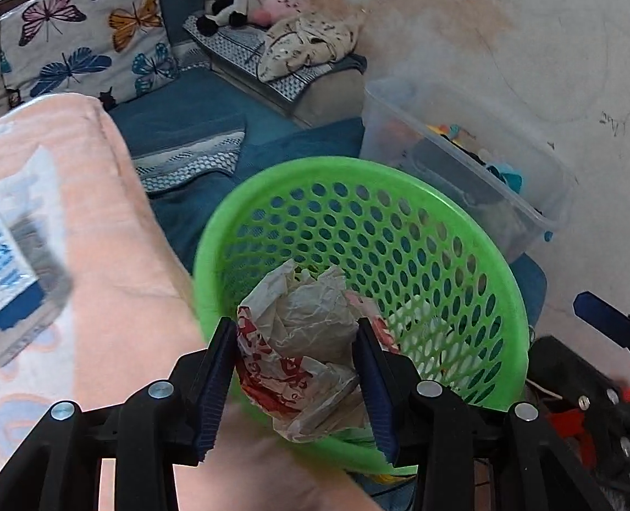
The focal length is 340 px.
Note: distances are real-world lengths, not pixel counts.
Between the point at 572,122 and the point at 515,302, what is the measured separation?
58.7cm

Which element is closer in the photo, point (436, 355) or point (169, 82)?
point (436, 355)

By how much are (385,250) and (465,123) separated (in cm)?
56.9

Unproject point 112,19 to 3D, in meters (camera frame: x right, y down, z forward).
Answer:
(-0.595, -0.708, 0.694)

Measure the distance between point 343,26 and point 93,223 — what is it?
906mm

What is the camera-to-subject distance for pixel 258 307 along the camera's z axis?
10.7cm

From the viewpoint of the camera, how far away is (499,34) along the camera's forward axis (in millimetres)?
563

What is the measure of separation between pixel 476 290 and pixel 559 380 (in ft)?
0.663

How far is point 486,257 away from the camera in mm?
294

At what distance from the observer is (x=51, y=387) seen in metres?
0.145

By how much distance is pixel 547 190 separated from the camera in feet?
2.108

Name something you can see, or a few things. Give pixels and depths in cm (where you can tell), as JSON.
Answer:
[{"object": "green basket", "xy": [486, 285], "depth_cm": 29.3}, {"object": "crumpled paper wrapper", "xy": [302, 357], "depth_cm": 9.8}, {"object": "peach-covered table", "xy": [118, 208], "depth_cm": 23.5}, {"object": "milk carton", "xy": [0, 285]}]

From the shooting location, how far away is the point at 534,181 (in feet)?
2.182

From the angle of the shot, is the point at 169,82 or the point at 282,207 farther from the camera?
the point at 169,82

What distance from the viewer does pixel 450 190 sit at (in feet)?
1.829

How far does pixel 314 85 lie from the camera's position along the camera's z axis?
0.786m

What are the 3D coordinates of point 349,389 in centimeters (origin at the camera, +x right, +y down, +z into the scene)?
(1.1, 4.2, 9.9)

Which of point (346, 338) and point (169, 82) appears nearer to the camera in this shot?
point (346, 338)
